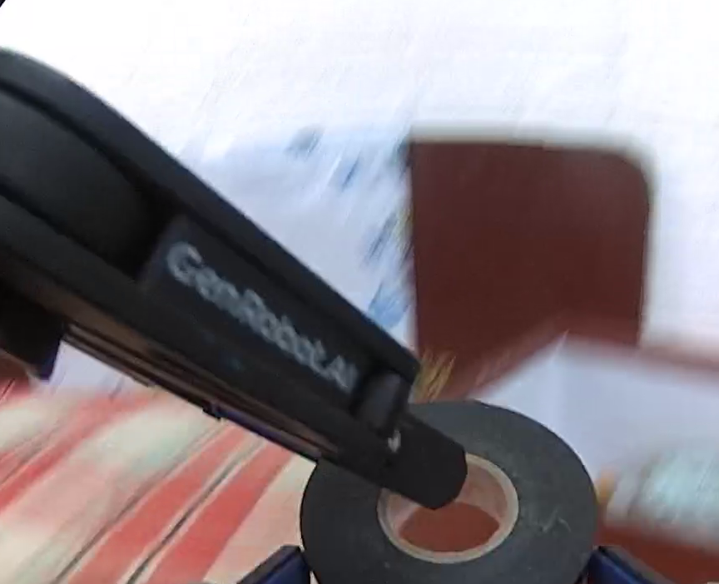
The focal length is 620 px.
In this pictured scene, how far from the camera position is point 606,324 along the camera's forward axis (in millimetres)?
486

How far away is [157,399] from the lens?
0.57m

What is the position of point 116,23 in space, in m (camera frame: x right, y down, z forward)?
(-0.269, -0.300, 0.596)

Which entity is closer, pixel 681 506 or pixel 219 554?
pixel 681 506

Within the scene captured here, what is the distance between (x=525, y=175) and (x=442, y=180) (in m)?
0.07

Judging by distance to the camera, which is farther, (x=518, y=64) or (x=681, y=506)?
(x=518, y=64)

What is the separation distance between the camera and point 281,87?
21.94 inches

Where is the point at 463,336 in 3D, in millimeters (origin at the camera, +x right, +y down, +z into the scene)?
(88, 37, 522)

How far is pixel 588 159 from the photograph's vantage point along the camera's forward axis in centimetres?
47.5

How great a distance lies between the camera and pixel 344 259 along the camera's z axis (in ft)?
1.78

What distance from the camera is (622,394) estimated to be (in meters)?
0.34

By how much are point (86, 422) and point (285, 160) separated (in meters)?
0.29

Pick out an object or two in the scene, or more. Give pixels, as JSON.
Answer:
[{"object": "black tape roll", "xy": [450, 539]}]

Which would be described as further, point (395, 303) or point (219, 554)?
point (395, 303)

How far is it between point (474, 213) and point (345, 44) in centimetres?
19.7

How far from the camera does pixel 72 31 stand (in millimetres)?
613

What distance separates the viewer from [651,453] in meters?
0.33

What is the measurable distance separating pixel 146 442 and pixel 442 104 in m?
0.37
